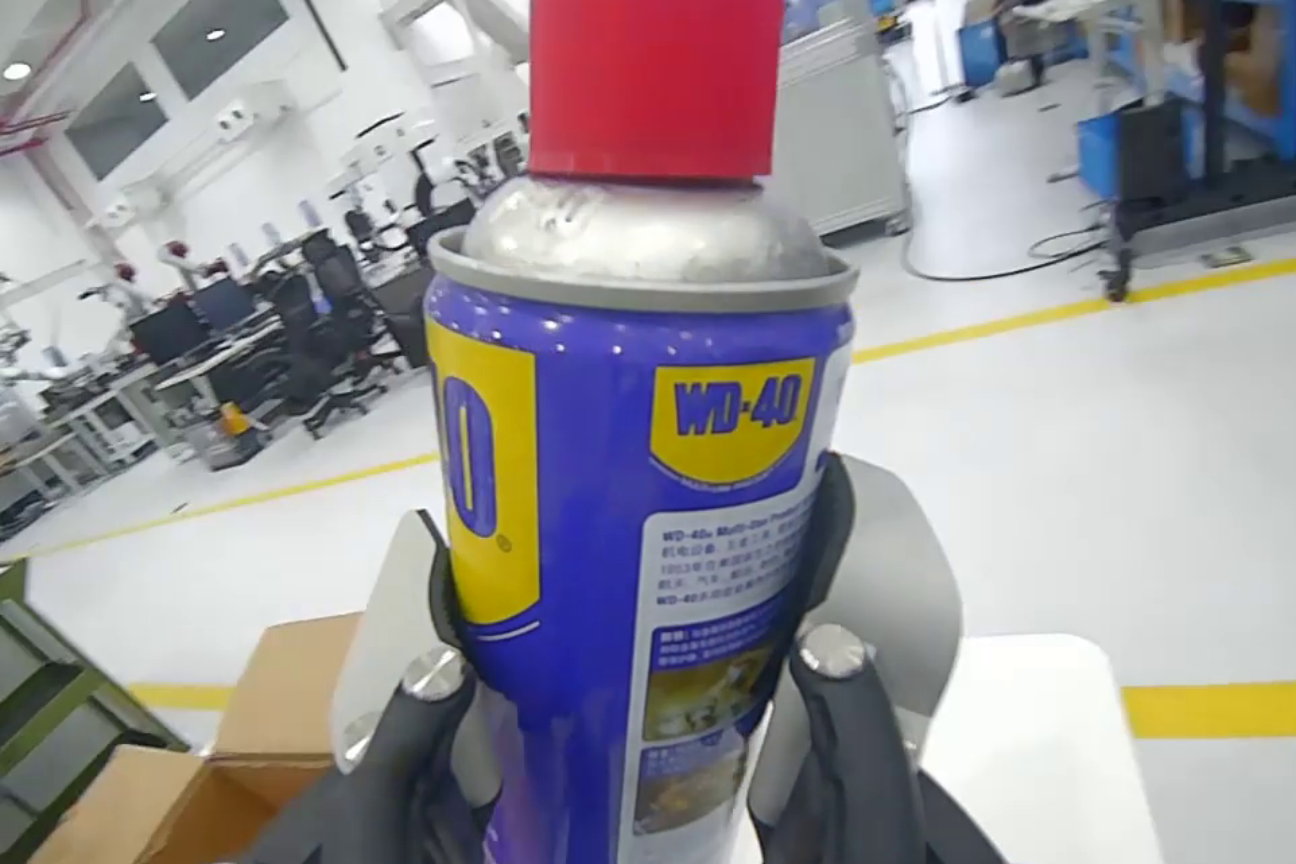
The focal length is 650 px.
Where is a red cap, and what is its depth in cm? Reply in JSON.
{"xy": [652, 7], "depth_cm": 6.5}
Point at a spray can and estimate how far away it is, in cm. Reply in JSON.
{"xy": [641, 333], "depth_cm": 7.0}
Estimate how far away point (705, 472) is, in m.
0.077
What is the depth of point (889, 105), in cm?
274.6
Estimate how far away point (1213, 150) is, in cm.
182.1
